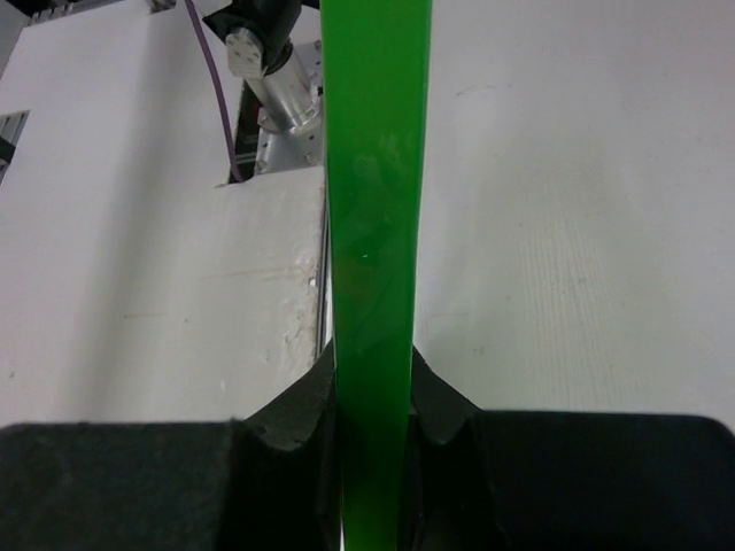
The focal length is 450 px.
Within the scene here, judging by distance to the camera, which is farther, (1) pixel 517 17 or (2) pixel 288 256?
(1) pixel 517 17

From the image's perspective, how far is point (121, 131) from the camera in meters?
0.633

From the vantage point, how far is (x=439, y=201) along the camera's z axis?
465 mm

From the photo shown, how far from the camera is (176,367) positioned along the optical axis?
464mm

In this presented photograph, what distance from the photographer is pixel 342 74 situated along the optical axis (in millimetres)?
65

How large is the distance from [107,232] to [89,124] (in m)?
0.209

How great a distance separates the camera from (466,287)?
0.423m

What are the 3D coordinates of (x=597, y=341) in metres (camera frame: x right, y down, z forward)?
(0.188, 0.053, 0.376)

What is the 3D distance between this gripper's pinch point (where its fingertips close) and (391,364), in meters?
0.064

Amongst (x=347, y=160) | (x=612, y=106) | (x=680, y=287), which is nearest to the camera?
(x=347, y=160)

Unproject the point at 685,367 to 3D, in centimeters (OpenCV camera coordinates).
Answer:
(24.6, 7.0, 35.2)

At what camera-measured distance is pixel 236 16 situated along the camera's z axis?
0.411 metres

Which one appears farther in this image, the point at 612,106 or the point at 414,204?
the point at 612,106

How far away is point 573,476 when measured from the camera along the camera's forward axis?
3.1 centimetres

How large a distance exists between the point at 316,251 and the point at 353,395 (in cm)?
39.3

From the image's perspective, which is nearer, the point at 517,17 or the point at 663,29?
the point at 663,29

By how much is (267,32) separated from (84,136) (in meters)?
0.393

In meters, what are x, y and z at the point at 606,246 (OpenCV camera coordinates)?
(0.211, -0.029, 0.404)

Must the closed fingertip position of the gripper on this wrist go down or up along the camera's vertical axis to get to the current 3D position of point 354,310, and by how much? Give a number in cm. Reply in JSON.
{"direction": "up", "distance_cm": 1.8}

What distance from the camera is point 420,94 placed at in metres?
0.065

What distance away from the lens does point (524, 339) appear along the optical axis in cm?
39.2

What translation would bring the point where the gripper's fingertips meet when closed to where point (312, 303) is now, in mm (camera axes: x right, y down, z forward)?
(-58, 2, 304)

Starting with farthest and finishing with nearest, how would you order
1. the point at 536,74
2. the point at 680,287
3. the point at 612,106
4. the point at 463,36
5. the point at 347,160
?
the point at 463,36 > the point at 536,74 > the point at 612,106 > the point at 680,287 > the point at 347,160

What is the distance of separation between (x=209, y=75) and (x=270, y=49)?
240mm

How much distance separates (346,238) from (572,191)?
41.5 centimetres

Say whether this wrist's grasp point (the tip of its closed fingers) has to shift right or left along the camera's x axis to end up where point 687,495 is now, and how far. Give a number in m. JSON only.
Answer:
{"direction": "right", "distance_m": 0.023}

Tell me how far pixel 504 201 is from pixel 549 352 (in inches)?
6.10
